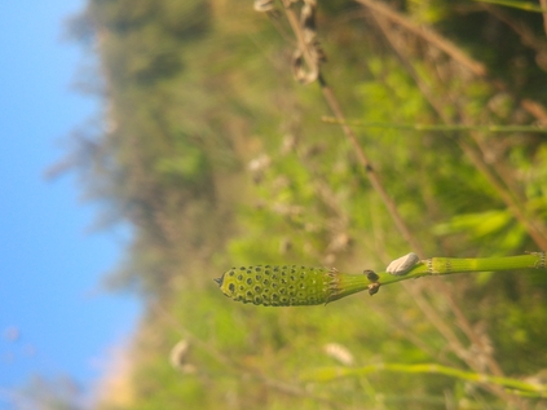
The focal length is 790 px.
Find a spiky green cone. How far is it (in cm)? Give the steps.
Pixel: (287, 285)
Endpoints: (215, 281), (367, 286)
Size in pixels = √((367 - 215)² + (286 - 281)²) = 152 px
True size ≈ 2.4 cm
Distance = focal length × true size / size in pixels = 790 × 2.4 / 152 = 12.5 cm
